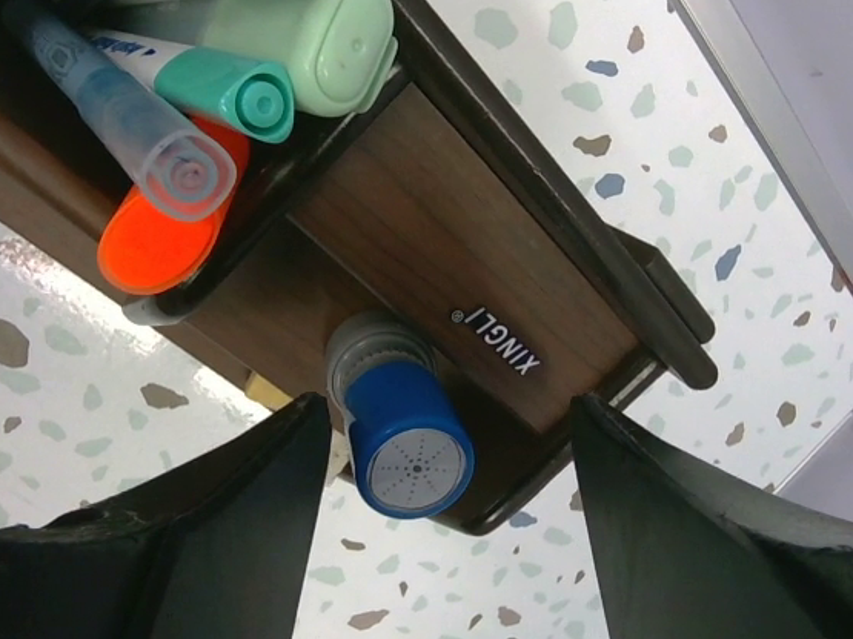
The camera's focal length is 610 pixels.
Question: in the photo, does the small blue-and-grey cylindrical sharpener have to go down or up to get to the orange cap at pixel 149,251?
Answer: up

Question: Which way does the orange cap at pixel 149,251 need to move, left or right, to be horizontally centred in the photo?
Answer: right

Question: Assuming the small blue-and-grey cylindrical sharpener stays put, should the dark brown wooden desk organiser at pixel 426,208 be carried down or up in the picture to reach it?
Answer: down

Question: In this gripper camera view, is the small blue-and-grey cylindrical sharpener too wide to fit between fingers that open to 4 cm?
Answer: no

